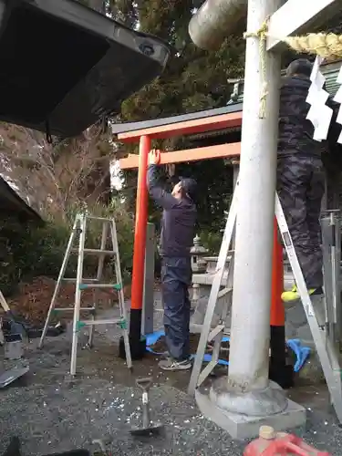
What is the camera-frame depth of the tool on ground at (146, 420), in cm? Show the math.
Opposite edges: (150, 377), (144, 436)
Physical span across the view ≈ 37.9 cm
Apparent span = √((150 − 144)² + (436 − 377)²) = 59 px
Focal length ≈ 440 px
Distance = focal length × physical span / apparent span = 440 × 37.9 / 59 = 282.6 cm
